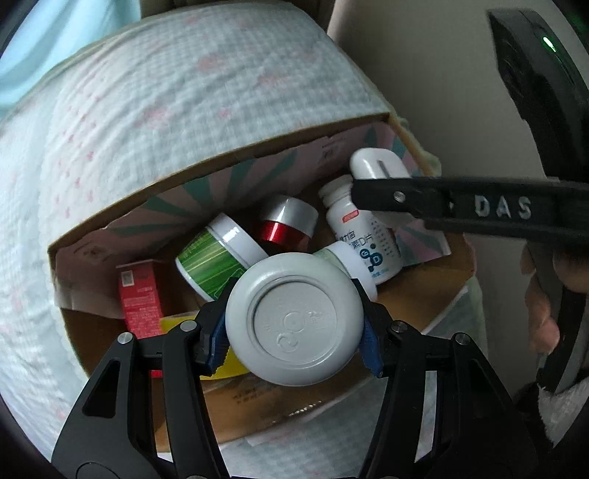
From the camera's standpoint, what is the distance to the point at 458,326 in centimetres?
23.4

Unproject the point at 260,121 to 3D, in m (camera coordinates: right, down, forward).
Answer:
(-0.035, -0.137, 0.234)

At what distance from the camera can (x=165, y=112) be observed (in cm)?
21.5

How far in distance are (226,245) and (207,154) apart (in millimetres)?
127

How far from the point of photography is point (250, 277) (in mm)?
89

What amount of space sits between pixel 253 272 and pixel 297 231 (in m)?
0.092

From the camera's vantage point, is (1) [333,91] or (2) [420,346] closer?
(2) [420,346]

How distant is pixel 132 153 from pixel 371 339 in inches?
11.11

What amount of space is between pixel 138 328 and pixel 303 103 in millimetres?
304

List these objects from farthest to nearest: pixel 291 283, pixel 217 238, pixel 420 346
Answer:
pixel 217 238
pixel 291 283
pixel 420 346

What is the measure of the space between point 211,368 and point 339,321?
0.052 m

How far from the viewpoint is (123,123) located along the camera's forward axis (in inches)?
7.97

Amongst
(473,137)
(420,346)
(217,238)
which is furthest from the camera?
(473,137)

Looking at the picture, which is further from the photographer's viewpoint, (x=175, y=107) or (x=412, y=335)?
(x=175, y=107)

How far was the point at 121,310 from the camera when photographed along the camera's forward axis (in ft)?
0.535

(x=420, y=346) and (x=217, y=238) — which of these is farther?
(x=217, y=238)

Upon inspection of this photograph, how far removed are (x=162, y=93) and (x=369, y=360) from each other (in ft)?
1.130

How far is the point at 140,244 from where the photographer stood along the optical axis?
0.528 feet

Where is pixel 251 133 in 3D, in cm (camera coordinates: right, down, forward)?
(-4.4, -11.8, 22.9)

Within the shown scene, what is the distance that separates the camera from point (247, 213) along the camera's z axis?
0.666 feet

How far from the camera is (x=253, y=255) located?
0.483 ft

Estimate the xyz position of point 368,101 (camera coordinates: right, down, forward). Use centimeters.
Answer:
(11.4, -20.4, 27.4)

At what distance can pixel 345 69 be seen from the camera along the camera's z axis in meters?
0.283
